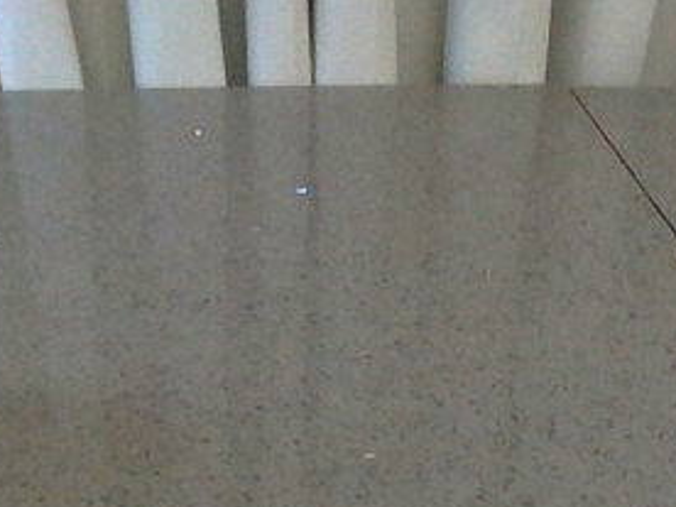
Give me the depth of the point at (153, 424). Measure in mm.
371 mm
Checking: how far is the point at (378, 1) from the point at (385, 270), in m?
0.290 m
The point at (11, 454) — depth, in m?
0.352 m
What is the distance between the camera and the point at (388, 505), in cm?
33.3 cm
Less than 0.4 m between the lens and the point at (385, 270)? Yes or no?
no
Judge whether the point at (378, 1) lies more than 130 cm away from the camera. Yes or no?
no
